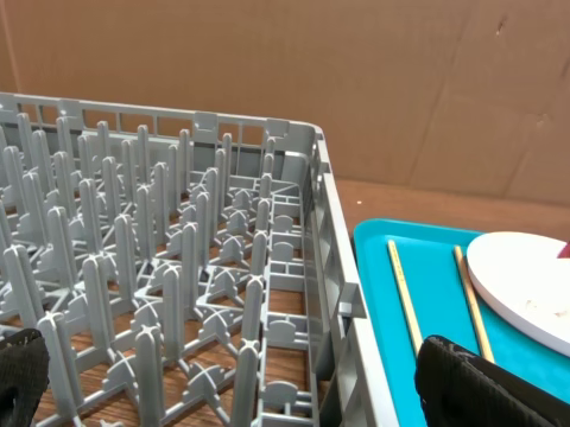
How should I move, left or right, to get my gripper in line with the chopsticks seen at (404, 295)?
right
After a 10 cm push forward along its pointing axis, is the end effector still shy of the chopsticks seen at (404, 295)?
yes
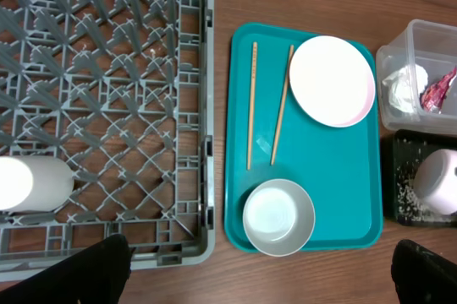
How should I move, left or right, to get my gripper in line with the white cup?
left
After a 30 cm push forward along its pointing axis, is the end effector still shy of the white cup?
no
